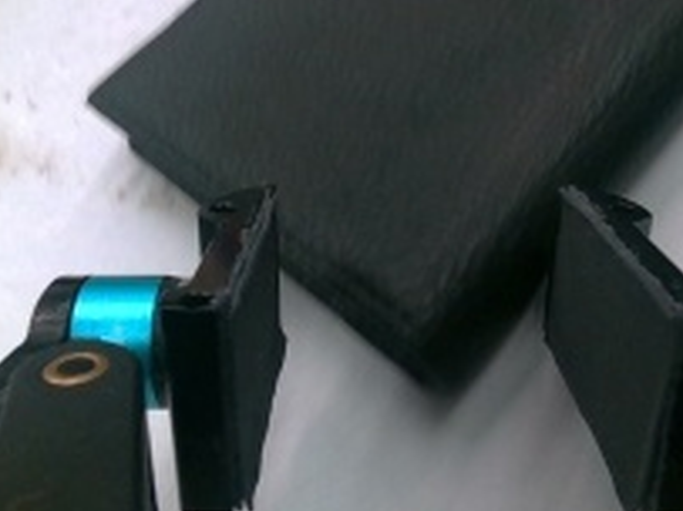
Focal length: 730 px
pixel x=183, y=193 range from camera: 149mm
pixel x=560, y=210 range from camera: 100mm
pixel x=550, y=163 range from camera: 100mm
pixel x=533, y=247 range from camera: 100mm
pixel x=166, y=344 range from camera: 72mm
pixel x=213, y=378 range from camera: 73mm
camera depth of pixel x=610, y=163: 104mm
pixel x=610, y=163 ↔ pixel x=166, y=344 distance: 68mm
